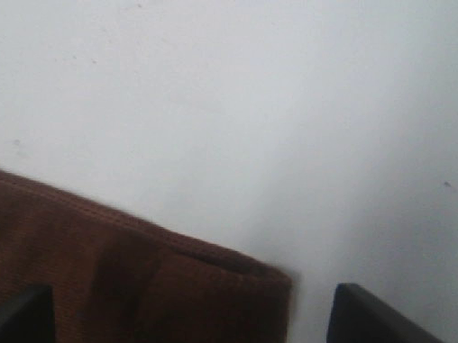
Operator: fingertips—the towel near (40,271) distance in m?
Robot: 0.060 m from the fingertips.
